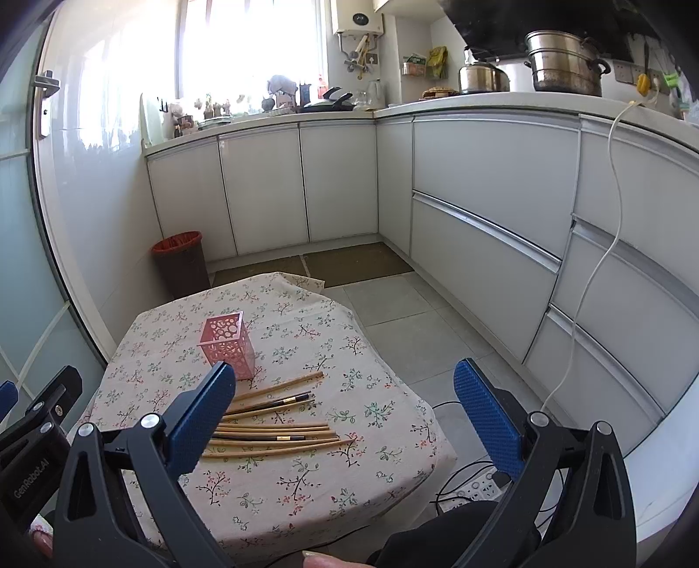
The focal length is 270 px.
What depth does the camera see point column 490, row 357 at, in centimetres? A rough figure will do. Reply in plain English. Point column 490, row 357 is at a depth of 78 centimetres.
Is point column 243, row 304 in front of point column 206, row 247, as seen from the camera? Yes.
Distance of point column 481, row 239 from camera < 100 centimetres? Yes.
Please compute the straight-line distance between point column 396, row 68 and point column 490, row 357. Give it in centimetres. A rough figure will do. Reply in plain English. distance from point column 396, row 68 to point column 490, row 357 is roughly 171 centimetres
Guess how far point column 449, row 401 is from the lens. Give it in centimetres. A rough figure will do. Reply in plain English. Point column 449, row 401 appears at a camera distance of 65 centimetres.
Is point column 142, row 187 nearer the camera than point column 396, row 68, or is it the reverse? Reply in plain English. From the camera's viewpoint, the closer of point column 142, row 187 and point column 396, row 68 is point column 142, row 187.
